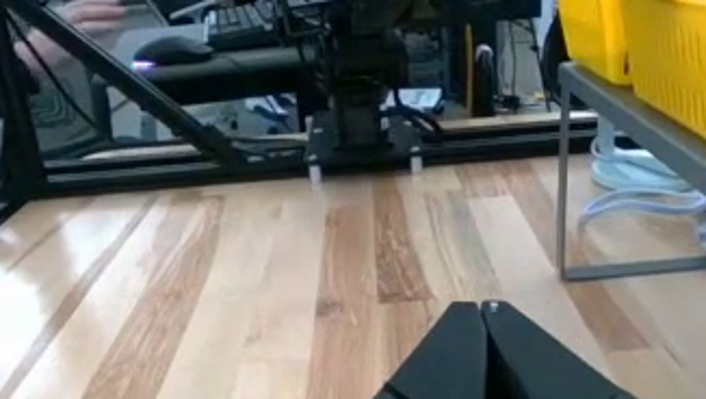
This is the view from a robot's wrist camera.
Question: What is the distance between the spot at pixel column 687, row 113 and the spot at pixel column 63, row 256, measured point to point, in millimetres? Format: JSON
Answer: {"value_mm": 523}

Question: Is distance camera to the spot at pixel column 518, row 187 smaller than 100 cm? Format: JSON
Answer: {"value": true}

